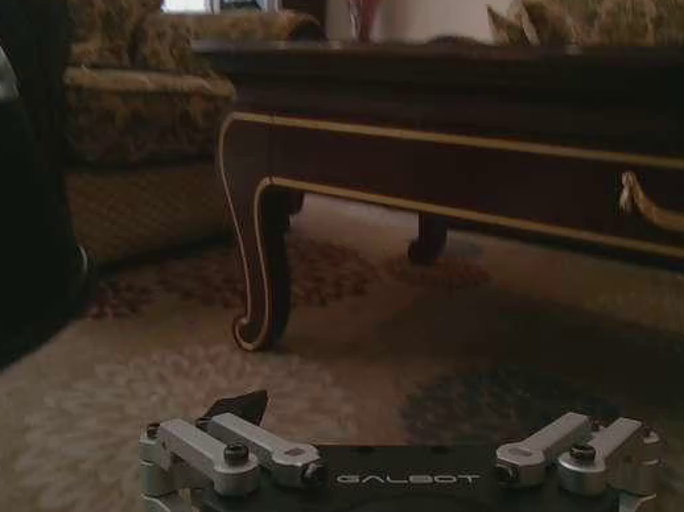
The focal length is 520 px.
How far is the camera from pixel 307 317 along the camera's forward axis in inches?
41.28

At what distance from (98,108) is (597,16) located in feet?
5.830

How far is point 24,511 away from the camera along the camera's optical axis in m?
0.543

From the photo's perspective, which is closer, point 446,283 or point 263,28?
point 446,283

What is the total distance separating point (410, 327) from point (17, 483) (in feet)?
2.230

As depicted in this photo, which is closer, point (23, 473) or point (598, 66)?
point (598, 66)

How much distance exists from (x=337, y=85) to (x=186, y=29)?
1.110 m

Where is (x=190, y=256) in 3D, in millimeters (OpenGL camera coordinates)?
(-390, -3, -1353)

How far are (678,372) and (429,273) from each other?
0.615 meters

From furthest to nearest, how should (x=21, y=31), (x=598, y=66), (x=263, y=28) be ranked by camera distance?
(x=263, y=28)
(x=21, y=31)
(x=598, y=66)

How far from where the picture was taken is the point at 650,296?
1254 mm

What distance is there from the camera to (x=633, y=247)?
20.86 inches

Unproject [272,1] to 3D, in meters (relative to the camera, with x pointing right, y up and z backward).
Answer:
(-0.335, 1.232, -2.570)

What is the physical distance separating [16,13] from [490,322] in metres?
1.029

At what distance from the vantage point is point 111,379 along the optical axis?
0.795m

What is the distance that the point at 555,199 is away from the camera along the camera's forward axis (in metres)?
0.564

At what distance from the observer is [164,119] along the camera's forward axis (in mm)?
1146

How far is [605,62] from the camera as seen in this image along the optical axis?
1.591 feet

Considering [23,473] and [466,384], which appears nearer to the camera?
[23,473]

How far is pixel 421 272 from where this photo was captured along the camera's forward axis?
1349 millimetres

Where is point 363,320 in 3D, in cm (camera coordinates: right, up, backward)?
(4.4, -13.1, -104.9)

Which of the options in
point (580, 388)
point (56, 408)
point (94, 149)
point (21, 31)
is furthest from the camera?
point (94, 149)

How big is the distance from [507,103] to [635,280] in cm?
103.5
